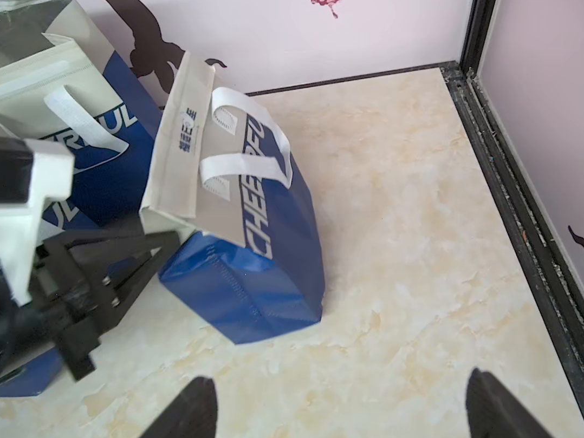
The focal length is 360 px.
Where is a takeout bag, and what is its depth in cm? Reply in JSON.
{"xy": [228, 193], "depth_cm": 31.6}
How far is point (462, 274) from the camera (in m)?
0.496
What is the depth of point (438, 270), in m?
0.501
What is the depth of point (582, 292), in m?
0.512
